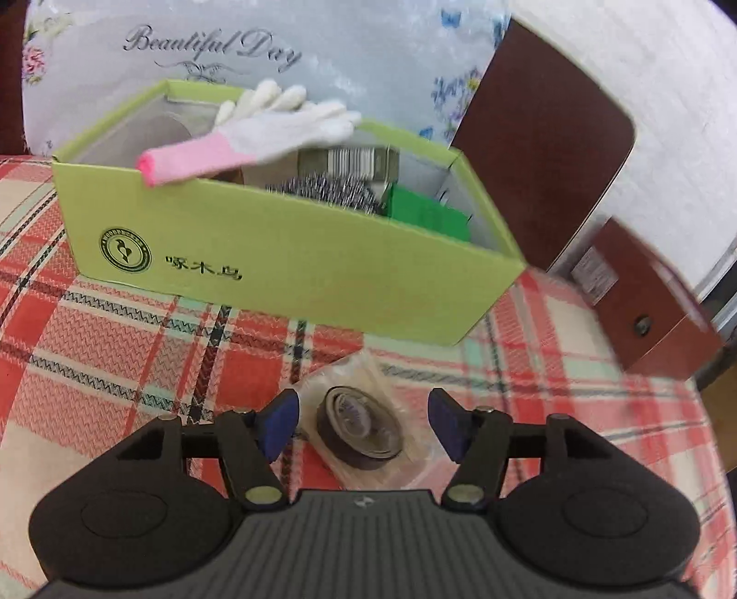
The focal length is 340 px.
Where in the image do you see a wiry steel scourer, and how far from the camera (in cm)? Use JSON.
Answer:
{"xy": [327, 191], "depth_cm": 17.4}

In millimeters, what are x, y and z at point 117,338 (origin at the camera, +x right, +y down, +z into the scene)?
(-141, 16, 159)

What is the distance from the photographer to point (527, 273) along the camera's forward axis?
1.201ft

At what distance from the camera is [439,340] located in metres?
0.240

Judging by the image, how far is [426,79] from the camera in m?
0.244

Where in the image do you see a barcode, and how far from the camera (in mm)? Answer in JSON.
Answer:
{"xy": [349, 161], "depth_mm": 187}

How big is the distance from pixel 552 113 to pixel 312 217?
0.283 meters

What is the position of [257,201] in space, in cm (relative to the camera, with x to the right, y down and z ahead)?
(-4.8, -5.0, 14.3)

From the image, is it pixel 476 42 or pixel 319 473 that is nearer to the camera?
pixel 319 473

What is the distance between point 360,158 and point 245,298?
0.107 m

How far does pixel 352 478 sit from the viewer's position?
161 millimetres

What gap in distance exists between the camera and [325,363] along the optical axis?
20.2 cm

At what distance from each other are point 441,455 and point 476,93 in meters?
0.297

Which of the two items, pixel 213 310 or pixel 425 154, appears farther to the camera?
pixel 425 154

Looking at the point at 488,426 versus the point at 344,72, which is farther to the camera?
the point at 344,72

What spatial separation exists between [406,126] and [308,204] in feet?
0.615

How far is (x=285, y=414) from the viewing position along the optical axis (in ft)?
0.387

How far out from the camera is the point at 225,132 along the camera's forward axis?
0.532 feet

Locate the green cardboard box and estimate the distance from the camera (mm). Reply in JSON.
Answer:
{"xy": [286, 267], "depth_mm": 177}

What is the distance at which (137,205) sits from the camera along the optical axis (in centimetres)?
13.7

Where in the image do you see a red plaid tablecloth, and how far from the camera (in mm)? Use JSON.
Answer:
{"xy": [115, 349], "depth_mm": 155}

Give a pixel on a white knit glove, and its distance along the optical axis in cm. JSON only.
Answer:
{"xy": [276, 126], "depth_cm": 18.3}
